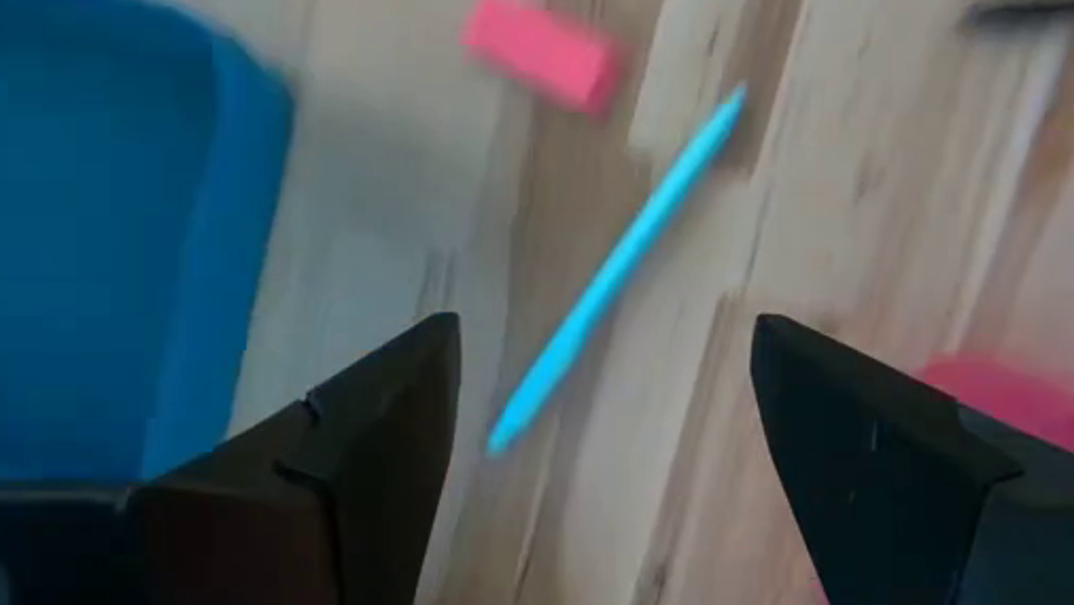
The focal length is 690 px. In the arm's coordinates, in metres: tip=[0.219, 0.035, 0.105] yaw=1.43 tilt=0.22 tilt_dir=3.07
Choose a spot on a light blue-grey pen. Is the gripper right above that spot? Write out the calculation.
Light blue-grey pen: pixel (614, 266)
Spot straight below the gripper: (593, 236)
Error right in the picture ≈ 0.006 m
Error up in the picture ≈ -0.009 m
Picture right, in the arm's axes = (cos(yaw), sin(yaw)) = (cos(1.43), sin(1.43)) = (0.140, 0.990)
Picture up, in the arm's axes = (-sin(yaw), cos(yaw)) = (-0.990, 0.140)
Move = error right · picture right + error up · picture up = 0.006 · (0.140, 0.990) + (-0.009) · (-0.990, 0.140) = (0.010, 0.005) m
Goal = tip + move = (0.219, 0.035) + (0.010, 0.005) = (0.229, 0.040) m
Distance to move = √(0.010² + 0.005²) = 0.011 m
Lined up (within 0.02 m)? 0.011 < 0.02, so yes
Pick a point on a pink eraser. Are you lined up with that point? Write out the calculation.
Pink eraser: pixel (542, 47)
Spot straight below the gripper: (593, 236)
Error right in the picture ≈ -0.017 m
Error up in the picture ≈ 0.062 m
Picture right, in the arm's axes = (cos(yaw), sin(yaw)) = (cos(1.43), sin(1.43)) = (0.140, 0.990)
Picture up, in the arm's axes = (-sin(yaw), cos(yaw)) = (-0.990, 0.140)
Move = error right · picture right + error up · picture up = -0.017 · (0.140, 0.990) + 0.062 · (-0.990, 0.140) = (-0.064, -0.008) m
Goal = tip + move = (0.219, 0.035) + (-0.064, -0.008) = (0.155, 0.027) m
Distance to move = √((-0.064)² + (-0.008)²) = 0.064 m
Lined up (within 0.02 m)? 0.064 ≥ 0.02, so no
